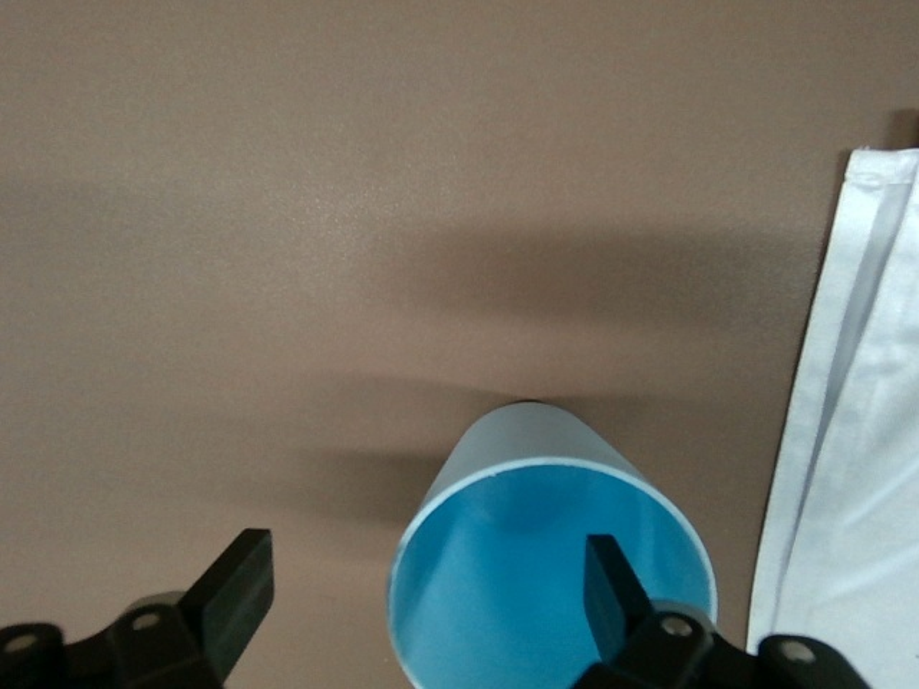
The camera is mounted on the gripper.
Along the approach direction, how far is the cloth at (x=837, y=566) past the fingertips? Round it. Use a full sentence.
The remaining forward travel before the fingers are even with the cloth is 0.04 m.
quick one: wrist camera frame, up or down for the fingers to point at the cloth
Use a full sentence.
In the wrist camera frame, the gripper points at the cloth by going down.
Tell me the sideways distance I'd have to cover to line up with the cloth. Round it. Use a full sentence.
Compared with the fingertips, the cloth sits off to the side by 0.15 m to the right.
